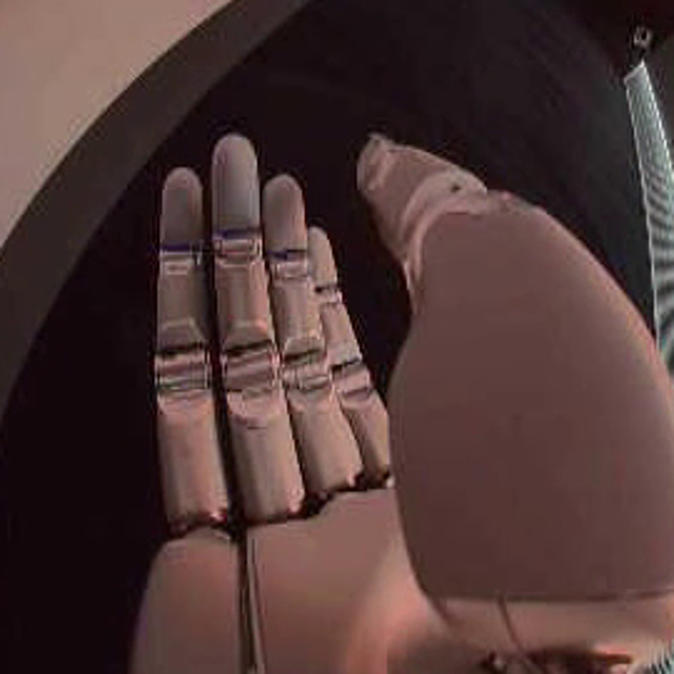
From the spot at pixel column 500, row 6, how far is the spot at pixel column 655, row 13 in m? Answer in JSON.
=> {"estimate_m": 1.97}
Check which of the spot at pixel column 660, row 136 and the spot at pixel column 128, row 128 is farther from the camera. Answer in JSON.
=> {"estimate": "spot at pixel column 660, row 136"}
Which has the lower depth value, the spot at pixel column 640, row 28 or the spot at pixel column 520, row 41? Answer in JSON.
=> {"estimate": "spot at pixel column 520, row 41"}
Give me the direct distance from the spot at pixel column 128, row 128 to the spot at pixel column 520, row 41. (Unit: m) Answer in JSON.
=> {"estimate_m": 1.56}
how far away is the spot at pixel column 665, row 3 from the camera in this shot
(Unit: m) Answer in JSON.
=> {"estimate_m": 1.21}
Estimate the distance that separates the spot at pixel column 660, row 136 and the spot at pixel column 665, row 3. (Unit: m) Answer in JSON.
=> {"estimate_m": 1.15}
